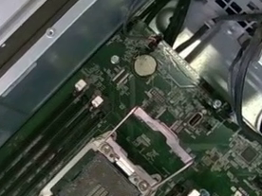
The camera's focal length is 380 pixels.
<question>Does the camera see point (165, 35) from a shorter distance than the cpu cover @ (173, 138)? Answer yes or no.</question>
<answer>no</answer>
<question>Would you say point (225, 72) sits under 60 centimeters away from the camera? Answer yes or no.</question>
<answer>yes</answer>
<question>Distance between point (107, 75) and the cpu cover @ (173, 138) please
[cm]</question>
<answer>9.5 centimeters</answer>
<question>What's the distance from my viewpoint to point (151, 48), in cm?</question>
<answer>34.5 centimeters</answer>
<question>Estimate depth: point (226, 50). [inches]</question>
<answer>14.6 inches</answer>
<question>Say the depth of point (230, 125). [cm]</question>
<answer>34.8 centimeters</answer>
